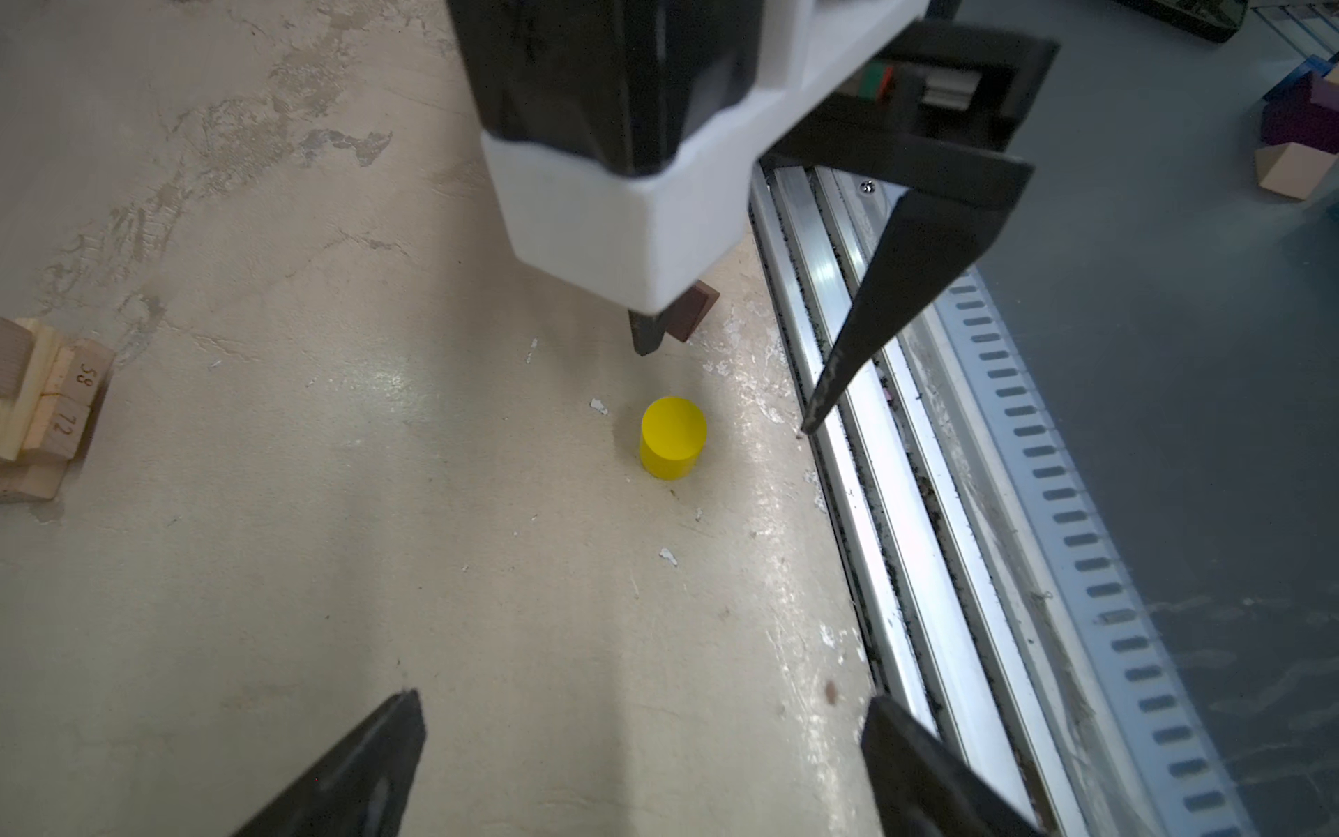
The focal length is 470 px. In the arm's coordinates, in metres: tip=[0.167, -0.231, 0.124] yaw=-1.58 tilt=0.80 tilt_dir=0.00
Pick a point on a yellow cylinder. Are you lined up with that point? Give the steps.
Yellow cylinder: pixel (671, 420)
Going straight down, the gripper lands at: (641, 621)
Offset right in the image ≈ 0.014 m
Offset up in the image ≈ 0.082 m
Image right, in the arm's axes = (cos(yaw), sin(yaw)) = (cos(-1.58), sin(-1.58)) = (-0.009, -1.000)
Image up, in the arm's axes = (-sin(yaw), cos(yaw)) = (1.000, -0.009)
Move = offset right × image right + offset up × image up = 0.014 × (-0.009, -1.000) + 0.082 × (1.000, -0.009) = (0.082, -0.015) m
New position = tip + move = (0.167, -0.231) + (0.082, -0.015) = (0.249, -0.246) m
Length of the move = √(0.082² + (-0.015)²) = 0.083 m
Lined up (within 0.02 m)? 0.083 ≥ 0.02, so no
